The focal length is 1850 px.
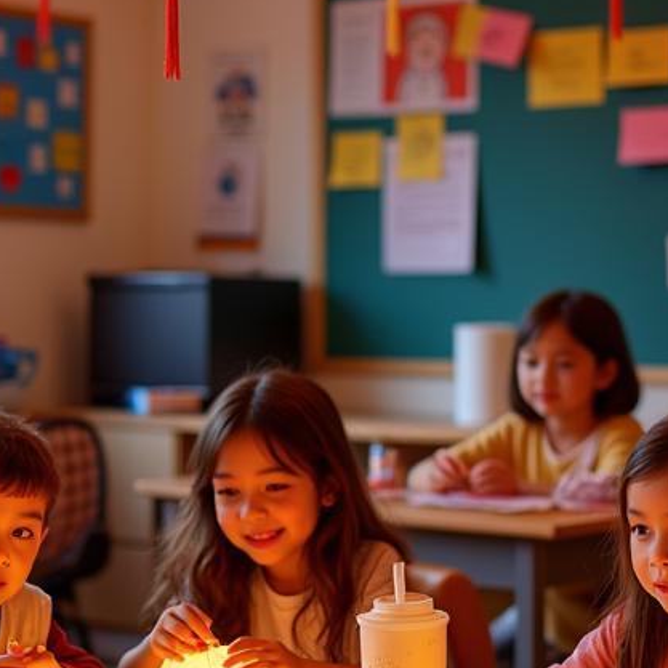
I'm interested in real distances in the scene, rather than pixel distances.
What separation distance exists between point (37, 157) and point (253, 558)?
125 inches

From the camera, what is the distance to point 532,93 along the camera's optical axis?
519 centimetres

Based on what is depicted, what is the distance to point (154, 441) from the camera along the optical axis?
511 cm

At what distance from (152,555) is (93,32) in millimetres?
1675

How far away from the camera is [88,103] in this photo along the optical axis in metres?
5.68

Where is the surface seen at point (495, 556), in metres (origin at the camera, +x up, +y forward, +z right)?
(-0.45, 3.73, 0.32)

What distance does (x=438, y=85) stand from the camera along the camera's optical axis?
17.6 ft

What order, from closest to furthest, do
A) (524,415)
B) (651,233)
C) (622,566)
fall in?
(622,566)
(524,415)
(651,233)

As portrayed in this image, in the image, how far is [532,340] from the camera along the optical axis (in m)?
4.11

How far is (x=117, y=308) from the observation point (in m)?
5.40

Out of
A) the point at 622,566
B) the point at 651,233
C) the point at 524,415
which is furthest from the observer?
the point at 651,233

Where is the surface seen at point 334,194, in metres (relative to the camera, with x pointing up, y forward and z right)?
(0.42, 5.57, 0.00)

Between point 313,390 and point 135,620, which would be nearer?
point 313,390

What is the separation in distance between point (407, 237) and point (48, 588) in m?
1.51

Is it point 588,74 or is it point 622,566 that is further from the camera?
point 588,74

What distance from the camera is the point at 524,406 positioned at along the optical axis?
4.22m

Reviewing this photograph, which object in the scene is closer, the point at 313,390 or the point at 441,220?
the point at 313,390

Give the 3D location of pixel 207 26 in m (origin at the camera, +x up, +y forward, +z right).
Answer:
(0.97, 5.81, -0.40)

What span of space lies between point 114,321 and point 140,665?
301 cm

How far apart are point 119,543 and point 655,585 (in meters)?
3.49

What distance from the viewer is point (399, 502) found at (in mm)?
3936

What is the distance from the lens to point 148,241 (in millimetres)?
5963

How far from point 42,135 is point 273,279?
32.2 inches
